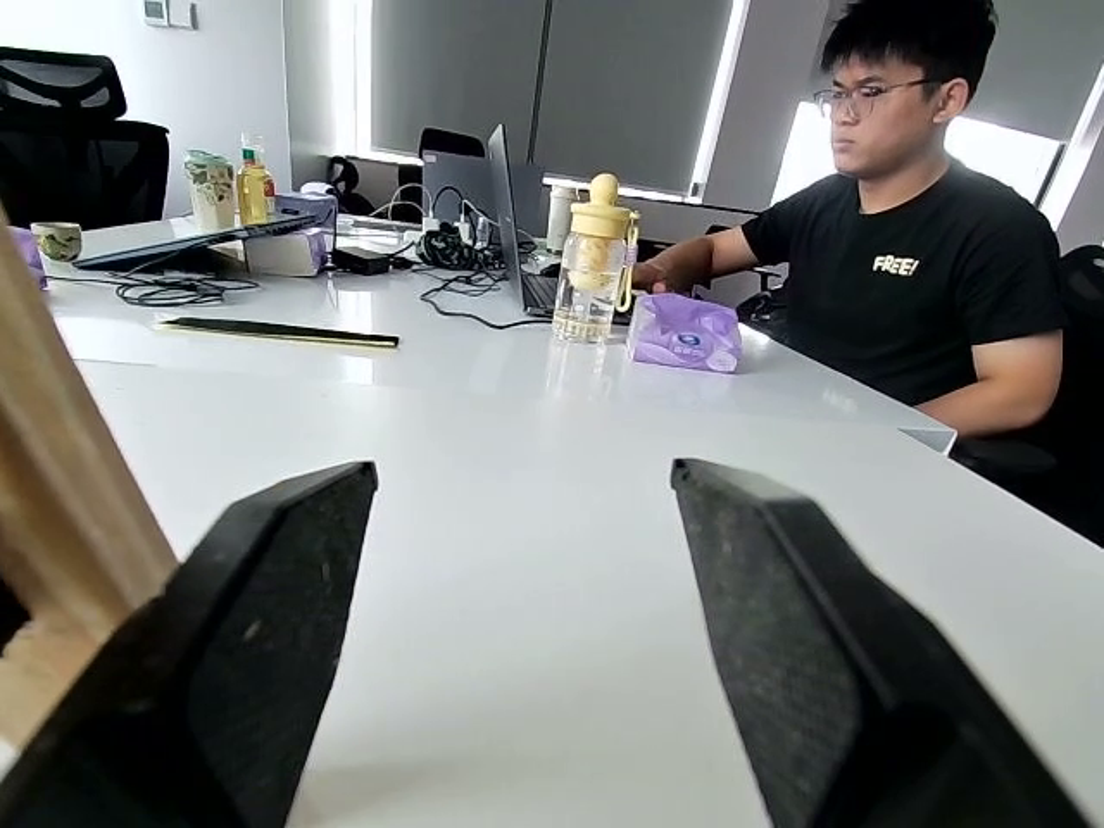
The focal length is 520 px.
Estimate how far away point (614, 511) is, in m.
0.302
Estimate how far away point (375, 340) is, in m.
0.534
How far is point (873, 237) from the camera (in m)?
0.838
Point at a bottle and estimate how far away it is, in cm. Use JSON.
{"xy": [599, 249], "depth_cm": 61.3}
